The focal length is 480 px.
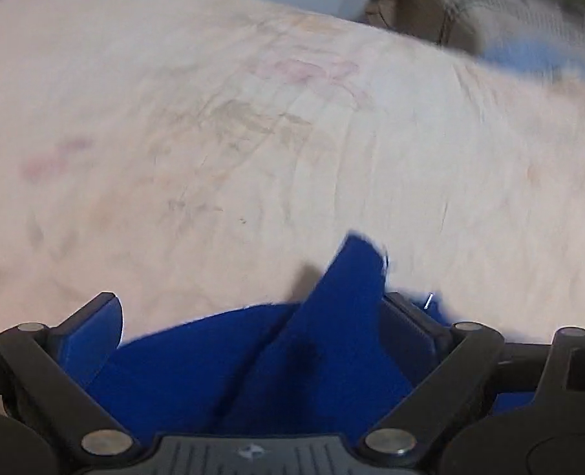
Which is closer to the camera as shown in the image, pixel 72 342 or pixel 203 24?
pixel 72 342

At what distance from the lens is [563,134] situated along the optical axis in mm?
452

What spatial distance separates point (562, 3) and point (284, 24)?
1158 mm

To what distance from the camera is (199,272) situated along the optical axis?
23.9cm

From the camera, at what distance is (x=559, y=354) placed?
8.7cm

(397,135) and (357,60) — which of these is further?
(357,60)

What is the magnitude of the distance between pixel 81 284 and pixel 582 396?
0.693ft

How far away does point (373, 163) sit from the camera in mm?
335

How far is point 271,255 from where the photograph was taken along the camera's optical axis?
0.258m

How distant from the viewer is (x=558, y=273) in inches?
11.92

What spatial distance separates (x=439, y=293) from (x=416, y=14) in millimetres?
898

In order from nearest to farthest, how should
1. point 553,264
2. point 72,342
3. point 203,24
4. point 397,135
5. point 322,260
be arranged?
point 72,342
point 322,260
point 553,264
point 397,135
point 203,24

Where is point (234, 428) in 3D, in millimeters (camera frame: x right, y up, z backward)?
(-22, -78, -185)

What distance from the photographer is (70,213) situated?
9.56 inches

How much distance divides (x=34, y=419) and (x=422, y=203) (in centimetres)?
28.4

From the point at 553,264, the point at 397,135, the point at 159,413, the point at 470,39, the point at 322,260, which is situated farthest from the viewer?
the point at 470,39

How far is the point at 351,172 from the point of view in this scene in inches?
12.67

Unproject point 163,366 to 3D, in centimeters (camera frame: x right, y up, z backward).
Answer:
(-5.4, -5.7, -19.8)

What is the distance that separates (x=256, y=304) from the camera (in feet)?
0.769

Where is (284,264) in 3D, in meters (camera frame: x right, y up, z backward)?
(-0.004, -0.014, -0.257)

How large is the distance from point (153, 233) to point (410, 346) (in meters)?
0.170

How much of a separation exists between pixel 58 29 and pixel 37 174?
201mm

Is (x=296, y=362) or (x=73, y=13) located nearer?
(x=296, y=362)
